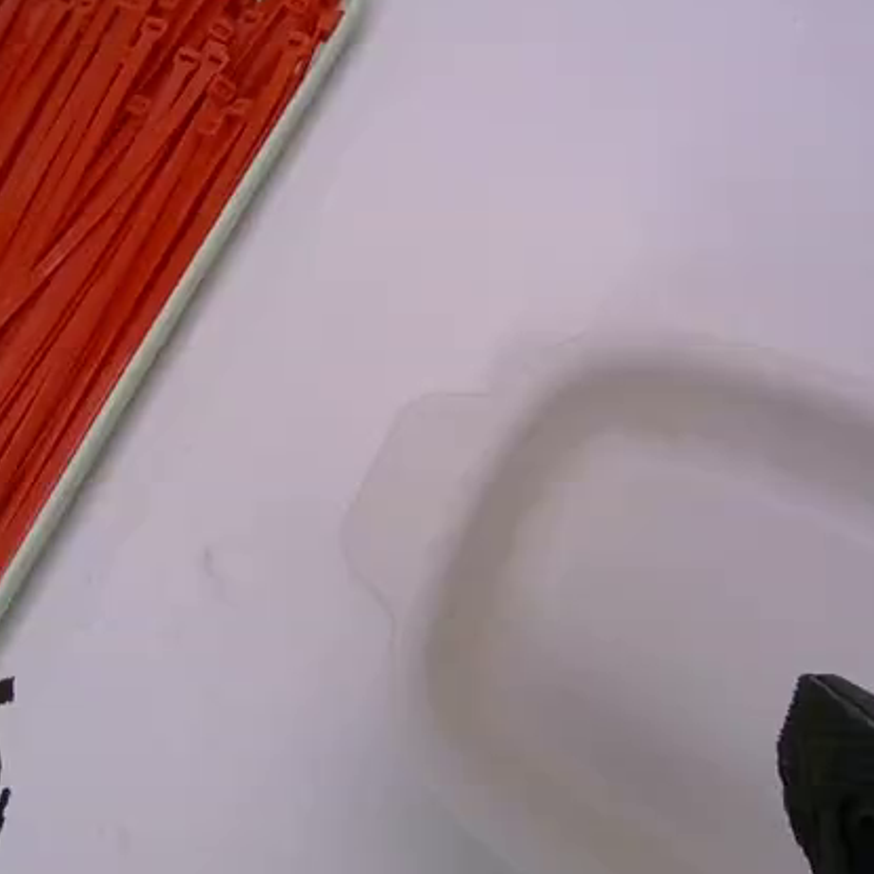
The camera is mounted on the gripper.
[request] find the forward offset of the pale shallow dish at pixel x=613, y=546 from the fingertips along the gripper's axis
[reply] 137 millimeters
[request] The gripper needs to line up with the pale shallow dish at pixel x=613, y=546; what side-to-side move does that take?
[reply] 66 millimeters to the right
